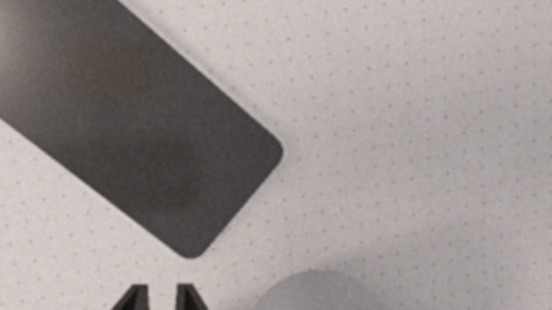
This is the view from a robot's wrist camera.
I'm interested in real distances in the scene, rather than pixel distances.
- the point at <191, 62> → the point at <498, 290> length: 18.6 centimeters
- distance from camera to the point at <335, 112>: 26.5 centimeters
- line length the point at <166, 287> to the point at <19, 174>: 8.0 centimeters
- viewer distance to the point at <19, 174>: 23.1 centimeters
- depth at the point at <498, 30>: 28.0 centimeters
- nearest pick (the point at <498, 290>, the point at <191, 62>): the point at <191, 62>
